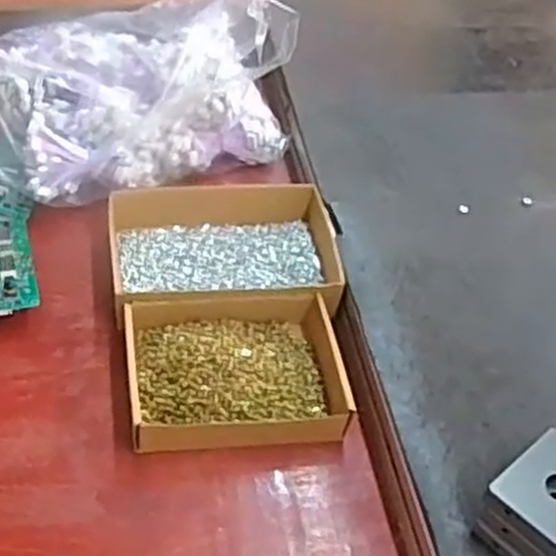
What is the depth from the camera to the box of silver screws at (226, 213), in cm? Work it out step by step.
Edge pixels: (109, 251), (337, 250)
Actual span parallel to the image plane ≈ 22.0 cm
Span in the image = √((337 - 109)² + (251 - 250)²) = 228 px
Focal length ≈ 750 px
Distance from the camera = focal length · actual span / span in the image = 750 · 22.0 / 228 = 72.4 cm
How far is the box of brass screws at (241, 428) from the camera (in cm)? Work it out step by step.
Edge pixels: (126, 372), (346, 372)
Actual span parallel to the image plane ≈ 18.7 cm
Span in the image = 346 - 126 = 220 px
Distance from the camera = focal length · actual span / span in the image = 750 · 18.7 / 220 = 63.8 cm
